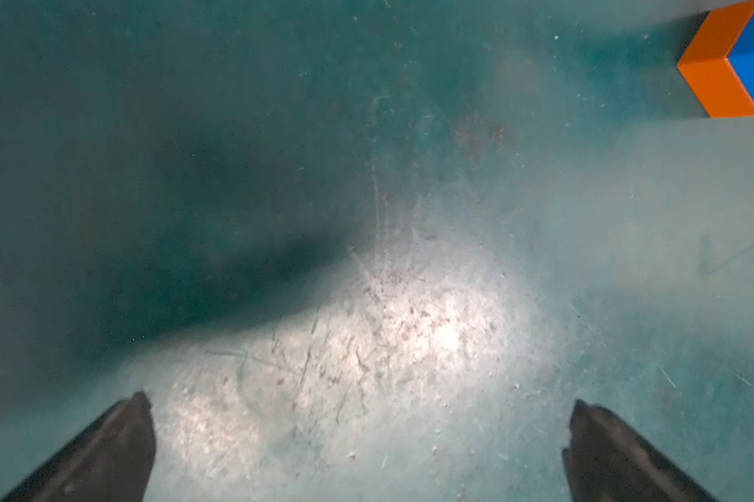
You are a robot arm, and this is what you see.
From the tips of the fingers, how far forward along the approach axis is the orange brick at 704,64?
Approx. 10.9 cm.
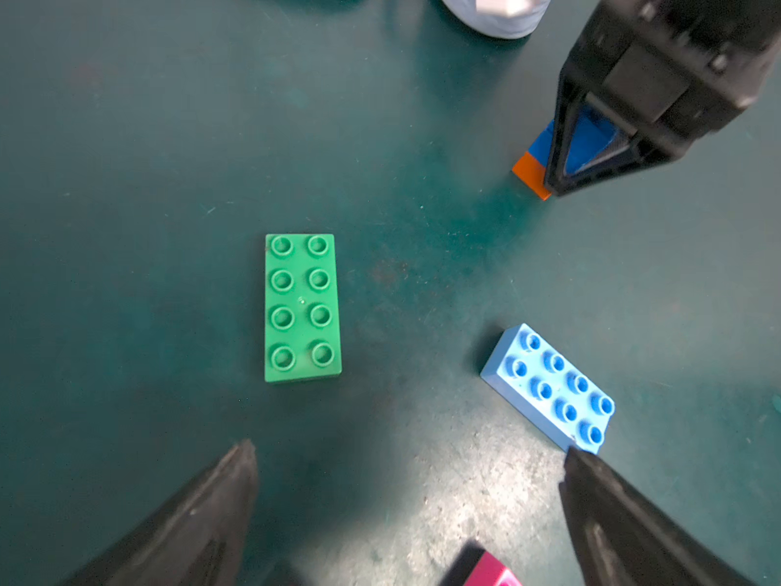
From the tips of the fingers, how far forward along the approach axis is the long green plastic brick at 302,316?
Approx. 6.2 cm.
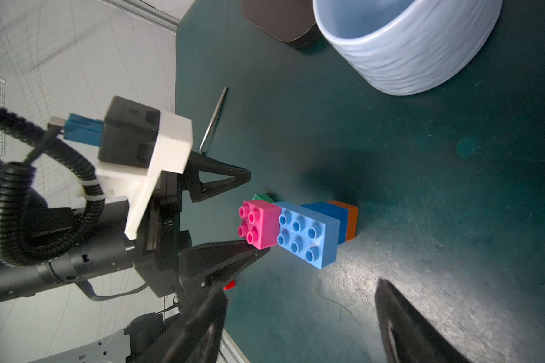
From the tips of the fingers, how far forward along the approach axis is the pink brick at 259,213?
Approx. 7.5 cm.
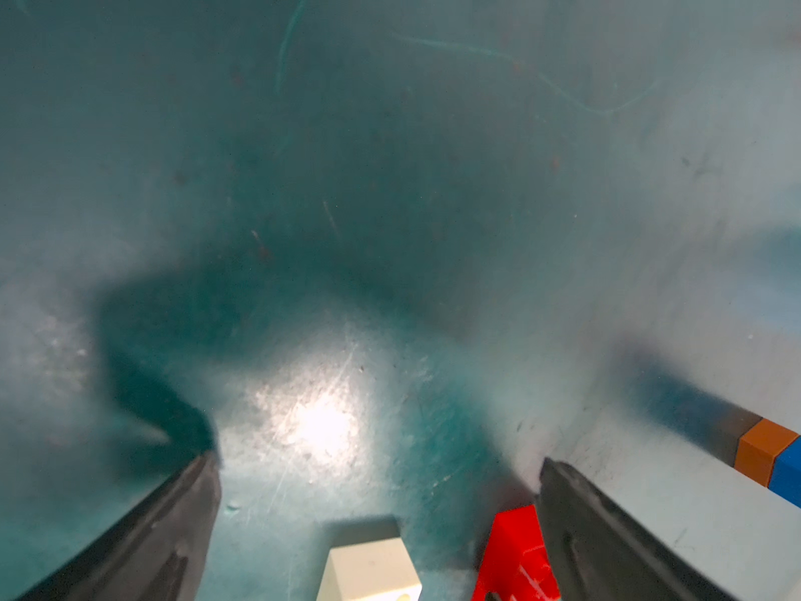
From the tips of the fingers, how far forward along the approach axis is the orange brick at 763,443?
Approx. 10.6 cm.
